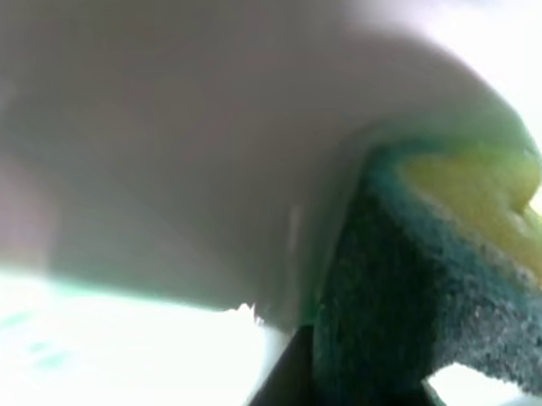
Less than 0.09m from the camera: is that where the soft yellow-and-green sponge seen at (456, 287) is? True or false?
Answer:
true
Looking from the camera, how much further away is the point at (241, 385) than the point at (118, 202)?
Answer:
0.043m
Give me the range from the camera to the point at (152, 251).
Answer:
0.083m
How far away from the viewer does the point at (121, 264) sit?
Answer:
0.084m
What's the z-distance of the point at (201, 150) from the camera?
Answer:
0.071m
